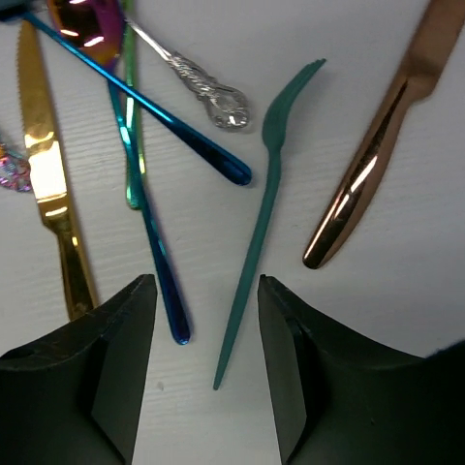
Q1. If the image were rotated 180 degrees, which side would the blue handle at 158,251 be on, right or left?
A1. right

Q2. Were the gold knife at 48,183 and the silver ornate handle at 199,87 swapped, would the camera then see the gold knife at 48,183 to the right or left of the silver ornate handle at 199,87?
A2. right

Q3. Which horizontal direction in the camera image points from the gold knife at 48,183 toward the teal fork at 261,224: right or left?
A3. right

Q4. If the silver ornate handle at 199,87 were moved halfway toward the copper utensil at 383,155, would it then be right of the copper utensil at 383,155 in the camera's view?
A4. no

Q5. Is the strip of image to the left of the iridescent pink spoon at 87,25 wider than the strip to its right?
A5. no

Q6. With scissors working down from the picture's top, which of the silver ornate handle at 199,87 or the gold knife at 48,183 do they reach first?
A6. the silver ornate handle

